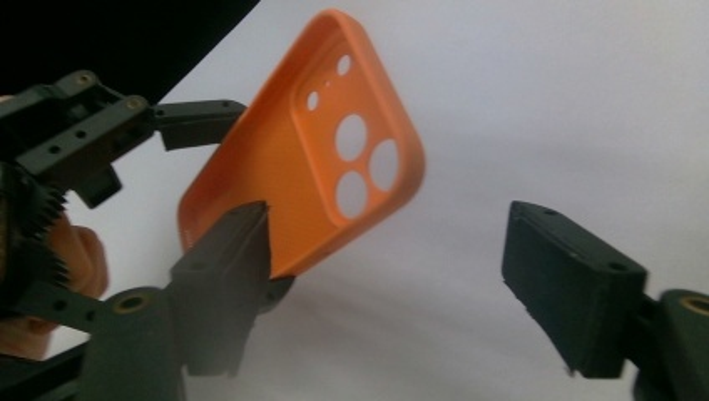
How far from the camera would you say the surface at [34, 213] is? Measure in inches.
5.1 in
How far from the camera would you say the surface at [373, 238] is? Measure in inches.
9.7 in
How far from the camera would you say the surface at [368, 69] is? Measure in inches.
4.4 in
How far from the camera would you say the surface at [316, 304] is? Measure in inches.
9.2 in
How far from the camera would you say the surface at [455, 259] is? Measure in inches.
8.6 in
How far from the camera would you say the surface at [582, 194] is? Measure in inches.
8.4 in
the depth at the surface at [132, 214]? Measure in inches.
14.2 in
